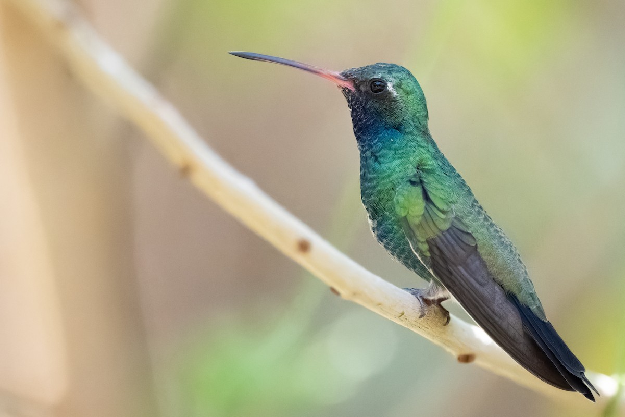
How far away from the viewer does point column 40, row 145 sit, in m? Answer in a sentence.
Point column 40, row 145 lies at roughly 0.135 meters from the camera.

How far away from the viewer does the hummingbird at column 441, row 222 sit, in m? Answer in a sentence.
The hummingbird at column 441, row 222 lies at roughly 0.145 meters from the camera.

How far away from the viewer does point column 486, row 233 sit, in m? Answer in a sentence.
Point column 486, row 233 lies at roughly 0.147 meters from the camera.

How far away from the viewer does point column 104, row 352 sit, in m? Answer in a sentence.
Point column 104, row 352 lies at roughly 0.155 meters from the camera.

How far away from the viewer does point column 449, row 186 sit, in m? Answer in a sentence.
Point column 449, row 186 lies at roughly 0.148 meters from the camera.

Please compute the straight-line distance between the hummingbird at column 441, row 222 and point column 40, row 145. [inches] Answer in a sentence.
The real-world distance between the hummingbird at column 441, row 222 and point column 40, row 145 is approximately 2.6 inches.

